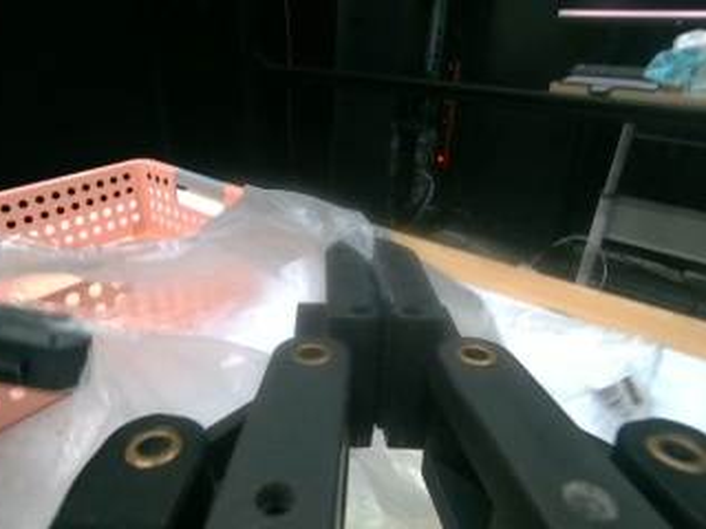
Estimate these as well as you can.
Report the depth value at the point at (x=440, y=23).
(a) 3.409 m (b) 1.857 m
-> b
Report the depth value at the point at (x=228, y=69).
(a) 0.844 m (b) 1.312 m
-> b
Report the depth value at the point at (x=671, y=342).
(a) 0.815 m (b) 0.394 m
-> b
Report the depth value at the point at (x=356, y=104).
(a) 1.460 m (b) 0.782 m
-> a
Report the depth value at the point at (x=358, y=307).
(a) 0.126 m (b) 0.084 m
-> b
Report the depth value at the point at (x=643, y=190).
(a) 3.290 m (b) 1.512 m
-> b
